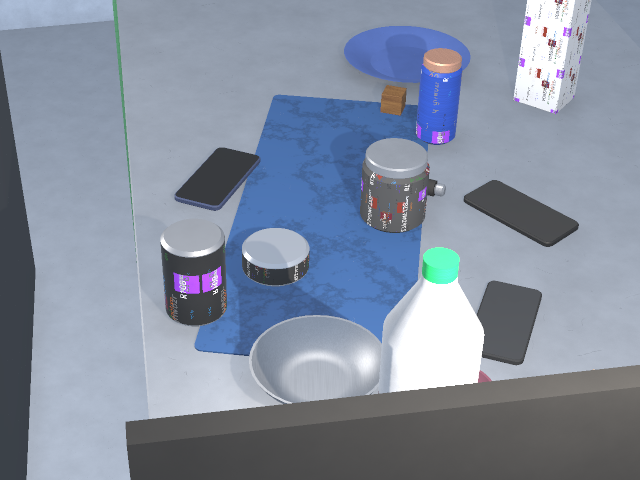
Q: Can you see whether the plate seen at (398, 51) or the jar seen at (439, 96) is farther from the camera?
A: the plate
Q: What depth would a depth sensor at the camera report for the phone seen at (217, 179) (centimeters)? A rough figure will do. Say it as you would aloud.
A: one hundred fifty-six centimetres
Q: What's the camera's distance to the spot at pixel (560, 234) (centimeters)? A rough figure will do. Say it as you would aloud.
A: one hundred forty-eight centimetres
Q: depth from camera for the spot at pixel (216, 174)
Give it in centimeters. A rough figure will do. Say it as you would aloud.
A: one hundred fifty-seven centimetres
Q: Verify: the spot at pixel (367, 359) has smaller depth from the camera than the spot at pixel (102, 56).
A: yes
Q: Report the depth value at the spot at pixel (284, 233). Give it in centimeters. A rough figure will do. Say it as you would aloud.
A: one hundred forty-one centimetres
